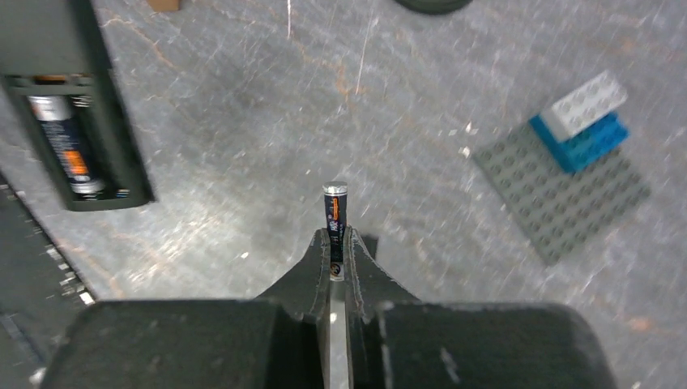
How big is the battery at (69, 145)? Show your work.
Physical span: about 4.3 cm
Endpoints: (46, 96), (92, 194)
Span in the image = sqrt((92 - 46)^2 + (194 - 96)^2) = 108 px
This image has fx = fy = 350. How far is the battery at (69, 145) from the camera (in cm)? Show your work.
Distance = focal length * physical span / span in the image = 350 * 4.3 / 108 = 13.9 cm
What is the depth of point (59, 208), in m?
0.319
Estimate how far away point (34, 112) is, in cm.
12.7
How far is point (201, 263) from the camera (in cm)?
31.9
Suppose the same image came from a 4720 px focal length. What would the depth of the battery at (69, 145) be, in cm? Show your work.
Distance = focal length * physical span / span in the image = 4720 * 4.3 / 108 = 187.9 cm
